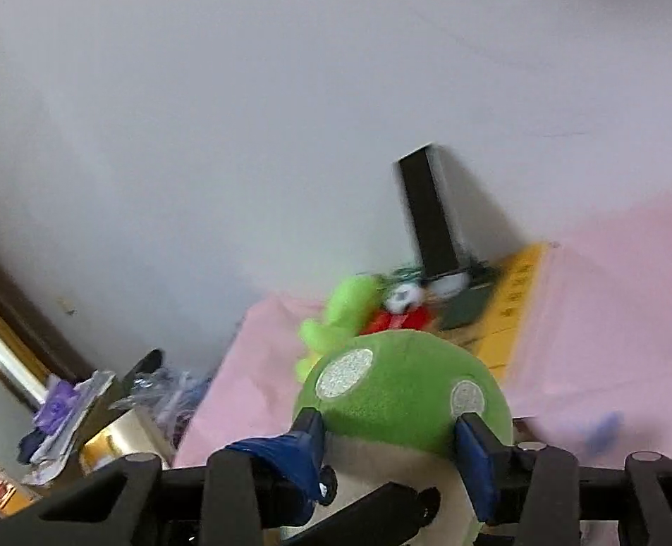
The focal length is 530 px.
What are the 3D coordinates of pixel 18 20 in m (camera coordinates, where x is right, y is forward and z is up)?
(-0.669, 0.851, 0.522)

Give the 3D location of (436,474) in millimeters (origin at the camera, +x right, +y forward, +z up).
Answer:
(28, 142, -58)

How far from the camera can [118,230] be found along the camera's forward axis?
3.764 feet

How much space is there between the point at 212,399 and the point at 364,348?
31.15 inches

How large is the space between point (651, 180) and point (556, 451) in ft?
1.773

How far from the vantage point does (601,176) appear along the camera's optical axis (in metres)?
0.545

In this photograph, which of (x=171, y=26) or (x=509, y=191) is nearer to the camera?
(x=509, y=191)

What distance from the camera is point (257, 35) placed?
655 millimetres

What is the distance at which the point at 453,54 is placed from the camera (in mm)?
546

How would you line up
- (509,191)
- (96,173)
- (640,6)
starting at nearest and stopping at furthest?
1. (640,6)
2. (509,191)
3. (96,173)

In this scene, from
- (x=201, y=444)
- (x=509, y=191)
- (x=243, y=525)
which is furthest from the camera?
(x=201, y=444)

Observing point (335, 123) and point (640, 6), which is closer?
point (640, 6)

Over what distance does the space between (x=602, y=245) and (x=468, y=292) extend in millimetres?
194

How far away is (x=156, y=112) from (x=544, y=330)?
0.705 meters

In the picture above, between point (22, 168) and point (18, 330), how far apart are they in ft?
4.005

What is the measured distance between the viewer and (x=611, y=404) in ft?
1.217

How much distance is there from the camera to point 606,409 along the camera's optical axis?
37.2cm

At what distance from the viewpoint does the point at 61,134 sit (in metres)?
1.023

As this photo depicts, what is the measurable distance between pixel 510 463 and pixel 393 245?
27.04 inches

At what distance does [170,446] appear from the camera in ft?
3.086

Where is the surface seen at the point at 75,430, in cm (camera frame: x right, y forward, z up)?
(-63.5, 111.7, -36.5)

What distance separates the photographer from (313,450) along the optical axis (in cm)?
12.1

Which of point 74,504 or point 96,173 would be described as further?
point 96,173
